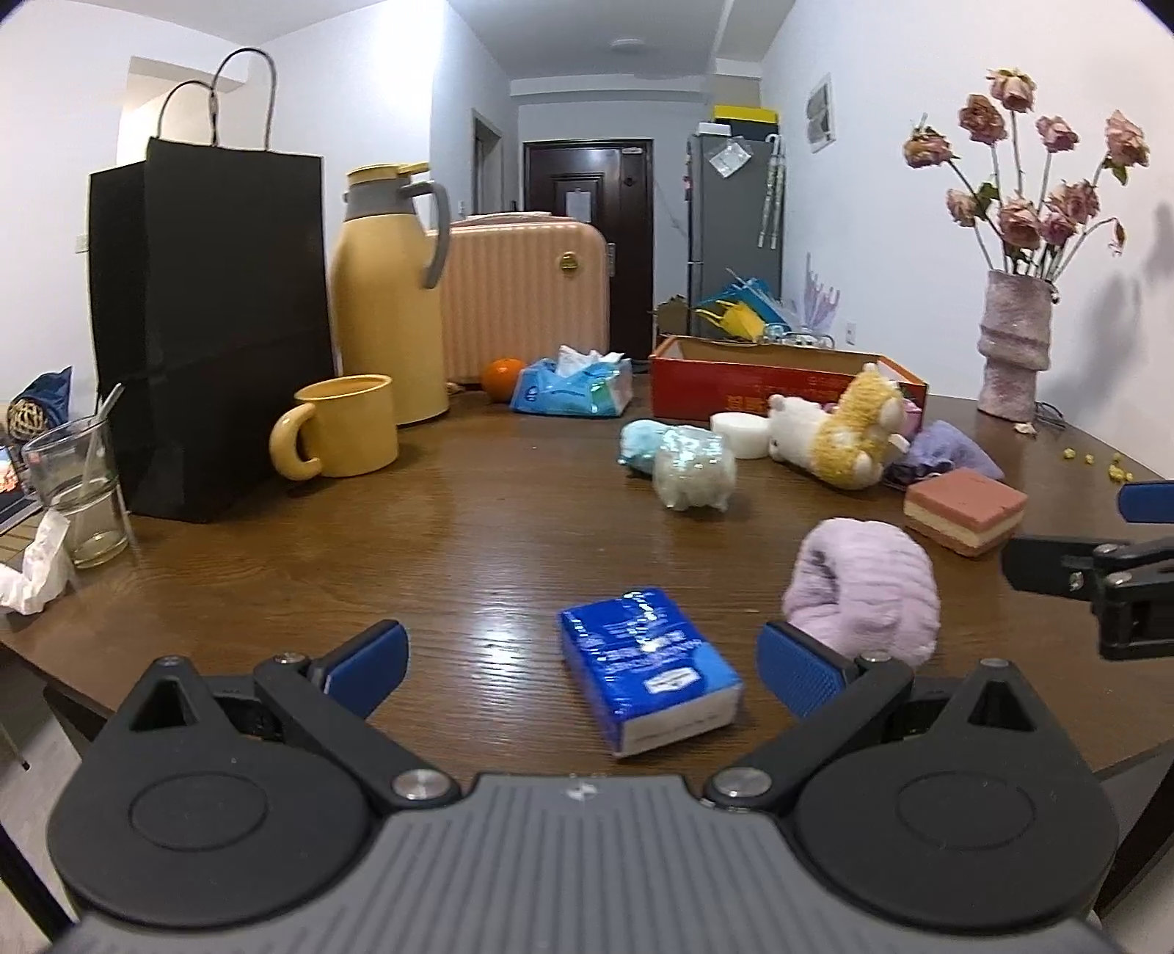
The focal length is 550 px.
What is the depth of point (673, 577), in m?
0.324
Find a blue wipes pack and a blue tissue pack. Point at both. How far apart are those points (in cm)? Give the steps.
Blue wipes pack: pixel (577, 386), depth ≈ 63.9 cm
Blue tissue pack: pixel (646, 672), depth ≈ 20.8 cm
Gap in the image plane ≈ 19.7 cm
Depth gap = 63.9 − 20.8 = 43.1 cm
Distance = √(gap in the image plane² + depth gap²) = √(19.7² + 43.1²) = 47.4 cm
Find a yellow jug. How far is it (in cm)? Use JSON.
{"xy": [386, 290], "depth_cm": 55.6}
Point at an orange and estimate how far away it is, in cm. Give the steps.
Location: (503, 369)
Opposite edges: (490, 400), (508, 357)
Size in pixels = √((508 − 490)² + (400 − 357)²) = 47 px
Actual size ≈ 6.1 cm
Distance = focal length × actual size ÷ size in pixels = 550 × 6.1 ÷ 47 = 71.4 cm
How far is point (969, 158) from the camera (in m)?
0.950
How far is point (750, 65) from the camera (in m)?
2.942
